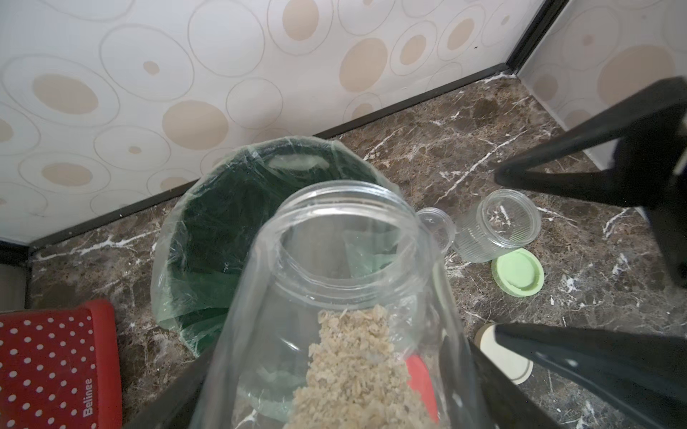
whether the surface at (613, 308) is farther from the viewer than the surface at (151, 190)

No

checking depth order, the surface at (222, 244) or the surface at (72, 148) nearer the camera? Tell me briefly.

The surface at (222, 244) is the nearer one.

How far does the camera sit from the surface at (407, 117)? Tell me briefly.

I'd say 0.554 metres.

Which is closer to where the photo was taken from, the surface at (595, 133) or the surface at (200, 84)? Tell me briefly.

Closer: the surface at (595, 133)

Distance, the surface at (151, 190) to the surface at (613, 308)? Tell me briefly.

They're about 0.894 metres apart.

